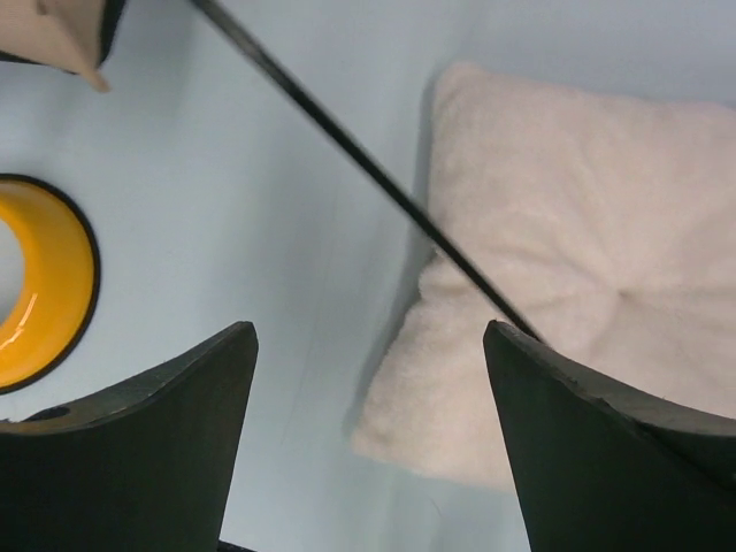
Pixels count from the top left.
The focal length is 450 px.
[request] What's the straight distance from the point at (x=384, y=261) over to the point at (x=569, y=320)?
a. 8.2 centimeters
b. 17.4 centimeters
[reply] b
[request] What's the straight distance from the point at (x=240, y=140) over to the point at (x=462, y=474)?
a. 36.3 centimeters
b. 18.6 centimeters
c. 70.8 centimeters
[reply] a
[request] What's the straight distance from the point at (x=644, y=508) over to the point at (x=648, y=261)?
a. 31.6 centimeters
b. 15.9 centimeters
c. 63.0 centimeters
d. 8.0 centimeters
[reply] a
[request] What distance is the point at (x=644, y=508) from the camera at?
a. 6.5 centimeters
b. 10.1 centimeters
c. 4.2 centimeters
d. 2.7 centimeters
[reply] a
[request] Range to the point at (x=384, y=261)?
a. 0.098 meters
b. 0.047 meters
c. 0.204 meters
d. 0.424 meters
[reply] d
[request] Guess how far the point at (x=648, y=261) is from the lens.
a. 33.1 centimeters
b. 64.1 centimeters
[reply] a
